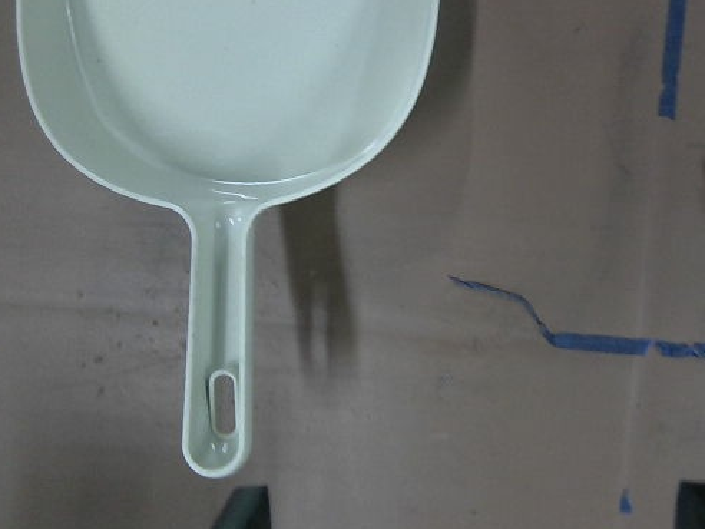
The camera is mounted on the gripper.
Need to know: does aligning with the dustpan require a leftward move of the jaws? Yes
What's the forward offset of the dustpan from the fingertips along the tool axis? In millimetres, please. Tell me briefly. I'd say 245 mm.
How much should the hand move up or down, in its own frame, to line up with the dustpan? In millimetres, please. Tell me briefly. Roughly 144 mm up.
